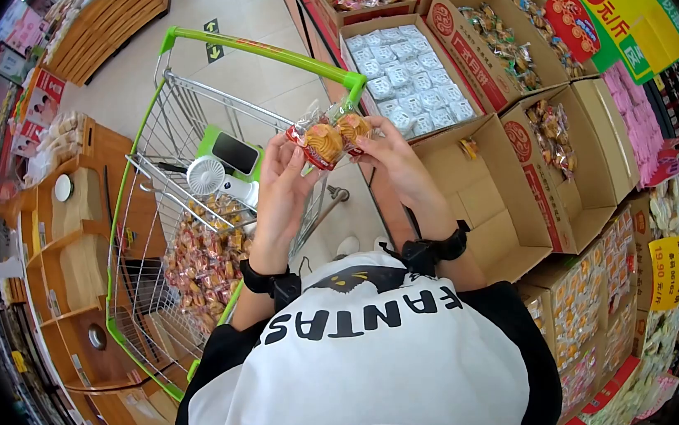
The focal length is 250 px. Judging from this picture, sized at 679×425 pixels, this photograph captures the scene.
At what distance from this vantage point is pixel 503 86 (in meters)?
0.462

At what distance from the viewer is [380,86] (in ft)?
1.924

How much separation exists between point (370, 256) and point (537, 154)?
442mm

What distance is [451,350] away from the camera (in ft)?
0.579

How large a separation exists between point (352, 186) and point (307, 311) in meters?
1.102

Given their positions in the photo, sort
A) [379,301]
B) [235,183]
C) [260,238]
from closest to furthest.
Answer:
1. [379,301]
2. [260,238]
3. [235,183]

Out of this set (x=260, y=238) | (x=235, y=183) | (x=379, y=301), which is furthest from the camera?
(x=235, y=183)

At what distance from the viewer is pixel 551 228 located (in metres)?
0.468

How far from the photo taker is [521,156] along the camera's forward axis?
0.492 metres

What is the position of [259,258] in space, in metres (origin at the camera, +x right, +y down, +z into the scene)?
(-0.097, 0.056, 0.296)

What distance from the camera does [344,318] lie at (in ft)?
0.762

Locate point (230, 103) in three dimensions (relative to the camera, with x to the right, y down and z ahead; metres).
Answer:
(-0.253, -0.251, 0.512)

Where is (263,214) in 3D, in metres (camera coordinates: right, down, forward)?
(-0.084, 0.003, 0.275)

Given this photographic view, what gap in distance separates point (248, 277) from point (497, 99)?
2.205 ft

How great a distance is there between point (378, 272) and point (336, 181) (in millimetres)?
1017

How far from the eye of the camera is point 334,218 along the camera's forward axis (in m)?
1.365

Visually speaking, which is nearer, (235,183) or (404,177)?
(404,177)

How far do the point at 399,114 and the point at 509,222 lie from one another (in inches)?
17.67

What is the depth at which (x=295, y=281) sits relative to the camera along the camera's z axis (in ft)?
0.981

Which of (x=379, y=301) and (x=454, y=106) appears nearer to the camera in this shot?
(x=379, y=301)

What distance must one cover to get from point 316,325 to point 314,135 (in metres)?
0.197

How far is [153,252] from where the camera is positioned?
1.227m
